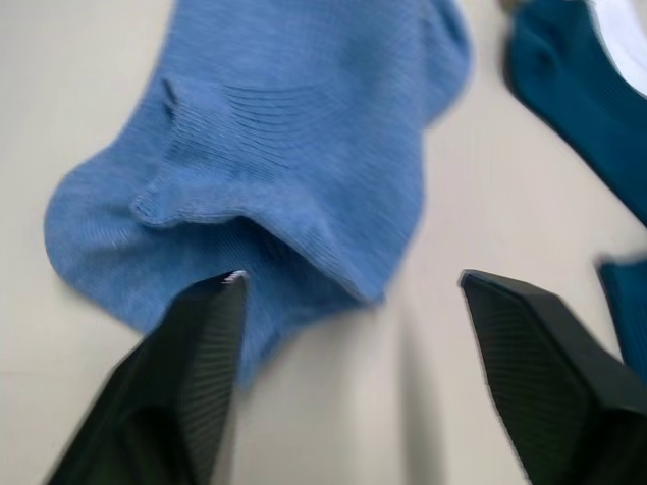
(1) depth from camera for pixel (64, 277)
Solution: 4.1 in.
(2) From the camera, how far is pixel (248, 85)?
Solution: 5.6 in.
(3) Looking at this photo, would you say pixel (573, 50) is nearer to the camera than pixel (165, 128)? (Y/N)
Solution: N.
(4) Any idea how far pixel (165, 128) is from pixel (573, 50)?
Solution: 9.1 in.
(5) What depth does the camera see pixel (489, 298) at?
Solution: 3.5 in.
